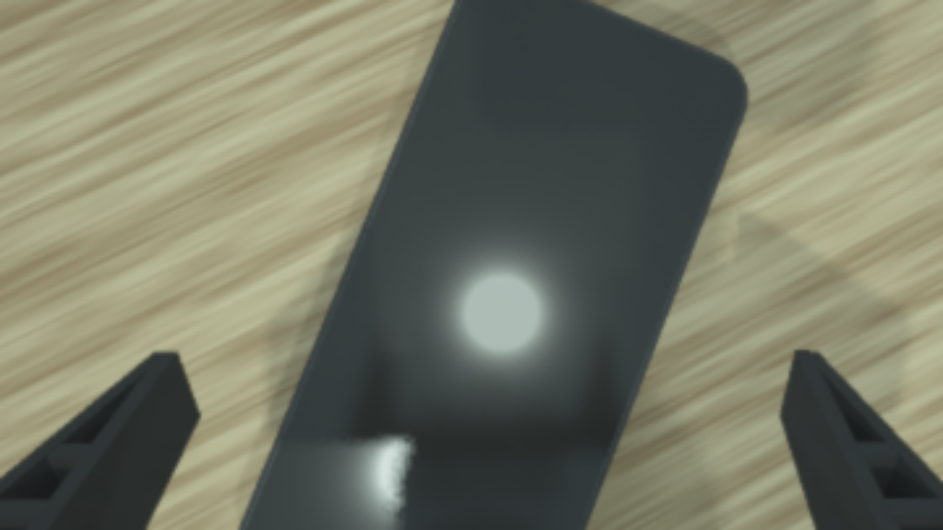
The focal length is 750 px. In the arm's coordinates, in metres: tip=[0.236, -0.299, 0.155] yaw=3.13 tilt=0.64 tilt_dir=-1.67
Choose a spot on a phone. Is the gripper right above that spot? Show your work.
Phone: at (495, 319)
Where the gripper would land if lowered vertically: (495, 350)
Error right in the picture: about 0.000 m
Error up in the picture: about 0.008 m
Picture right, in the arm's axes = (cos(yaw), sin(yaw)) = (cos(3.13), sin(3.13)) = (-1.000, 0.012)
Picture up, in the arm's axes = (-sin(yaw), cos(yaw)) = (-0.012, -1.000)
Move = error right * picture right + error up * picture up = 0.000 * (-1.000, 0.012) + 0.008 * (-0.012, -1.000) = (0.000, -0.008) m
Target = tip + move = (0.236, -0.299) + (0.000, -0.008) = (0.236, -0.307) m
Length of the move = sqrt(0.000^2 + (-0.008)^2) = 0.008 m
Lined up (within 0.02 m)? 0.008 < 0.02, so yes
